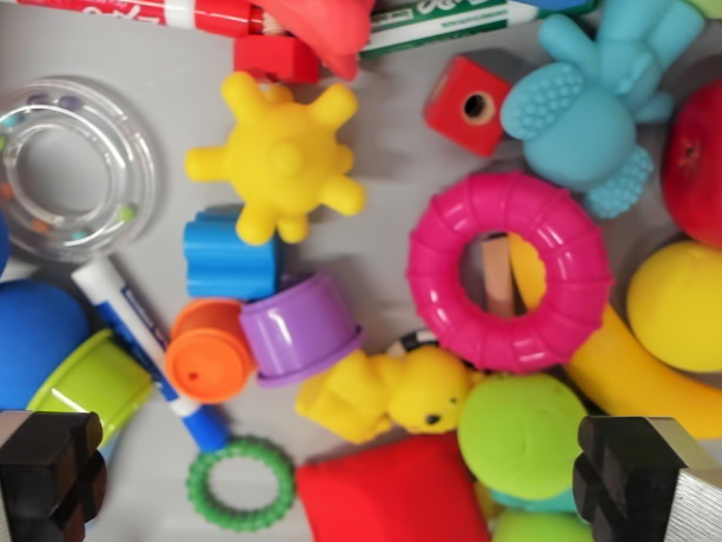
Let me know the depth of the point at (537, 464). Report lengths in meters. Roughly 0.259 m.
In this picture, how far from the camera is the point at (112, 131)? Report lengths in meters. Roughly 0.278 m.
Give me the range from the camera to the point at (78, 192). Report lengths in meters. Somewhere near 0.291 m.
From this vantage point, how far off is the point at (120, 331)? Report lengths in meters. Approximately 0.305 m.
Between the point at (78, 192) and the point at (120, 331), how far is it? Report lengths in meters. I'd say 0.074 m.
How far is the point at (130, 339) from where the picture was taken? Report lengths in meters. I'd estimate 0.307 m.
